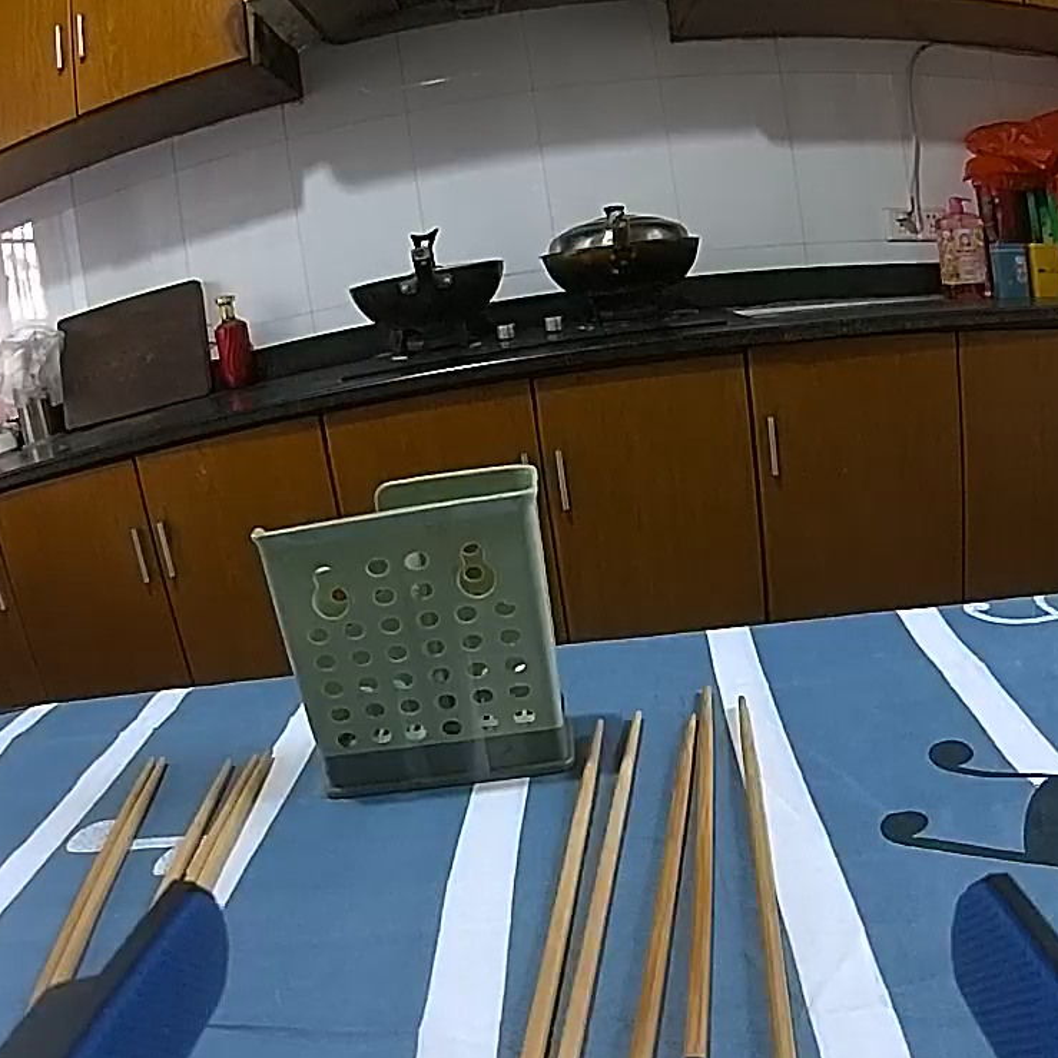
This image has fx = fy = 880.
Q: Which way would a fan aimed from the bamboo chopstick at (766,885) at the long pale wooden chopstick at (583,808) push the air, right or left as seen by the camera?
A) right
B) left
A: B
Q: Would sliding the bamboo chopstick at (766,885) a little rightward in the image bring it nearer to the long pale wooden chopstick at (583,808)?
A) yes
B) no
A: B
